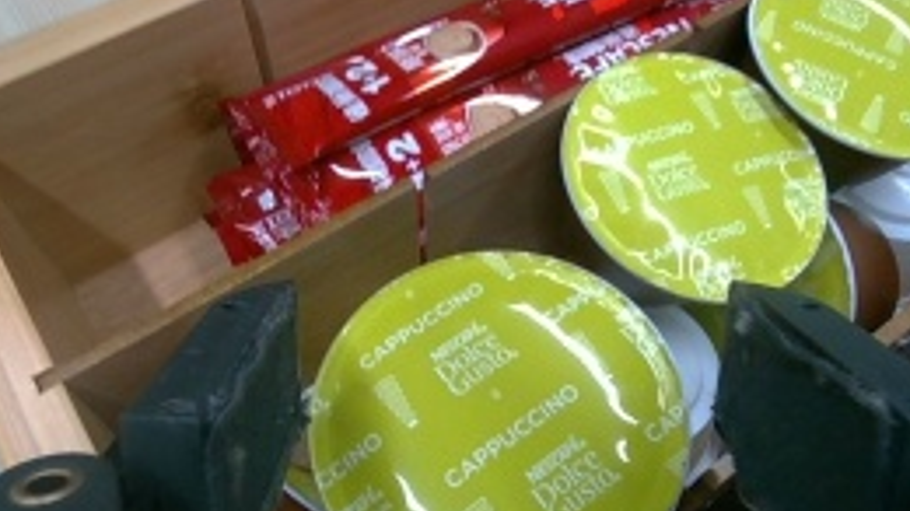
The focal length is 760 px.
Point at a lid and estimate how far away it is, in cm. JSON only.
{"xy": [498, 414], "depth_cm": 10.5}
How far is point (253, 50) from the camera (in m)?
0.182
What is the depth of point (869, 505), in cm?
6.9
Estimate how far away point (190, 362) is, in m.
0.078
